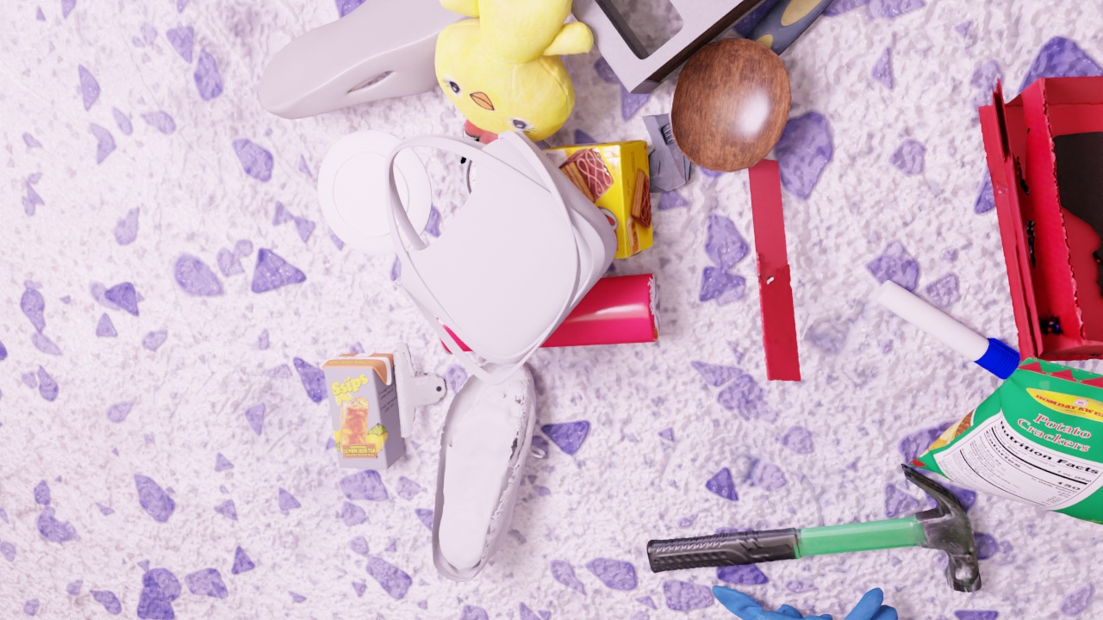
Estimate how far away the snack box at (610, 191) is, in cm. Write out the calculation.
Edges: (617, 142), (617, 258)
Real span ~ 11.1 cm
Span in pixels = 258 - 142 = 116 px
Focal length ~ 790 px
Distance from the camera = focal length * real span / span in pixels = 790 * 11.1 / 116 = 75.6 cm
